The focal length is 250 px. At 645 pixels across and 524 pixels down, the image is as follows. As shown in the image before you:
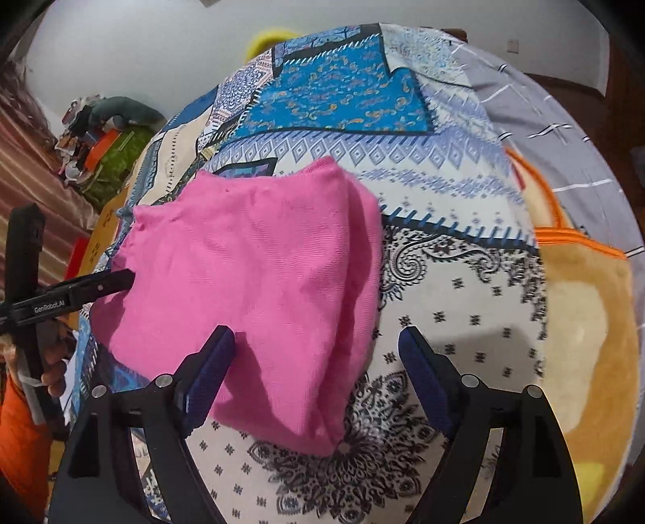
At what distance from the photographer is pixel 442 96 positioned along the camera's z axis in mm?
193

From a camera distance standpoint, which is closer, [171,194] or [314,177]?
[314,177]

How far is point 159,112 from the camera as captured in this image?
1.141m

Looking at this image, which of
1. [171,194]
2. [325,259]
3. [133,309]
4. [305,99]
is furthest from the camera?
[171,194]

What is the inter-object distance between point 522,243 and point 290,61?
45.5 cm

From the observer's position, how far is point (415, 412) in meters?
0.114

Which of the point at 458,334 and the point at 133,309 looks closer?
the point at 458,334

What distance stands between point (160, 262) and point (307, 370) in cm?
14.3

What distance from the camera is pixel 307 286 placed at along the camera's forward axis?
12.2cm

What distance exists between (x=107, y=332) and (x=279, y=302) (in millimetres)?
199

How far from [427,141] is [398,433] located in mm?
225

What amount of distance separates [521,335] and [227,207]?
207mm

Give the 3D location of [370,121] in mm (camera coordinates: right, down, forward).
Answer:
(56, -147, 216)

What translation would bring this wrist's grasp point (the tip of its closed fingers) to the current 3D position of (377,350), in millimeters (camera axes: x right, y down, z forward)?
(34, 10, 4)

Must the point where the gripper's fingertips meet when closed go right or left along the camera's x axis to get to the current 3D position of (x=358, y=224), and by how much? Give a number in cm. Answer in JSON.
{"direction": "right", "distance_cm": 2.4}

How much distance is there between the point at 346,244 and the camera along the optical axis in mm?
127

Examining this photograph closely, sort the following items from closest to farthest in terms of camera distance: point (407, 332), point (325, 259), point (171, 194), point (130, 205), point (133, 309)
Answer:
1. point (407, 332)
2. point (325, 259)
3. point (133, 309)
4. point (171, 194)
5. point (130, 205)

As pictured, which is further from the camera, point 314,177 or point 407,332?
point 314,177

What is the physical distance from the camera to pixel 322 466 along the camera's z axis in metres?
0.106

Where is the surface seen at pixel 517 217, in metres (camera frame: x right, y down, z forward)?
(0.145, -0.035, 0.132)

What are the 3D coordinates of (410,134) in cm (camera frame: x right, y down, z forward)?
(8.8, -12.3, 19.5)

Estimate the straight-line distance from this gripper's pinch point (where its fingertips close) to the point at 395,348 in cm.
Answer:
4.5

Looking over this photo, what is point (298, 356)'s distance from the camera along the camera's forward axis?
11.4 cm

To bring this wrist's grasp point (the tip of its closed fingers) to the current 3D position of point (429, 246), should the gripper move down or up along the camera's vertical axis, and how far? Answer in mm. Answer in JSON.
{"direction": "up", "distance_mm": 50}

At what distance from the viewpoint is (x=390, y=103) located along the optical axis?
0.220 metres

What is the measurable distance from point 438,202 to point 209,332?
172 millimetres

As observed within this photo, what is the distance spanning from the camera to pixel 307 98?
0.270 meters
